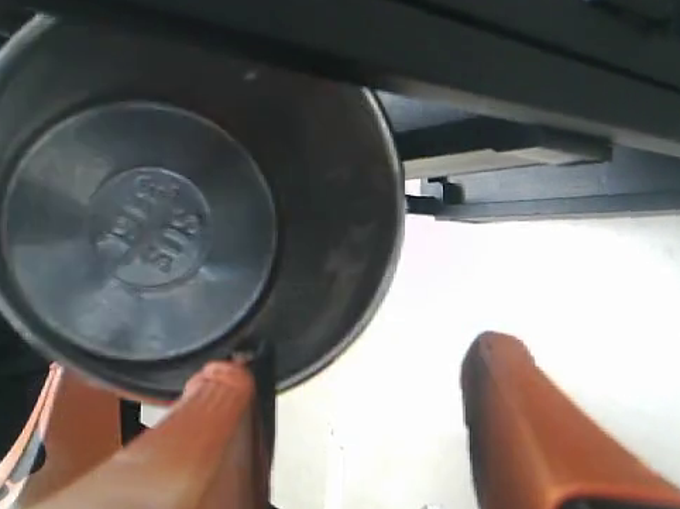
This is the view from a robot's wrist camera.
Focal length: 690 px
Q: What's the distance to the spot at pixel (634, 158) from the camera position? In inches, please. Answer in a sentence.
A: From the lens, the spot at pixel (634, 158) is about 11.7 inches away.
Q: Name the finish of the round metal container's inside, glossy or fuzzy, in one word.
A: Glossy
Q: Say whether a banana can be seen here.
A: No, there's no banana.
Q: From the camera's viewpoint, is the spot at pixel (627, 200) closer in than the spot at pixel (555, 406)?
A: No
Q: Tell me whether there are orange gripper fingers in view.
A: Yes, orange gripper fingers are visible at the bottom of the photo.
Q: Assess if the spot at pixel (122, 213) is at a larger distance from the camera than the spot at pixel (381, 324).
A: No
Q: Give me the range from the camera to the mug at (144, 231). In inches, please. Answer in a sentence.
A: The picture puts the mug at (144, 231) at a depth of 5.8 inches.
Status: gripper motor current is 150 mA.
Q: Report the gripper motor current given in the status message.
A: The gripper motor current is 150 mA.
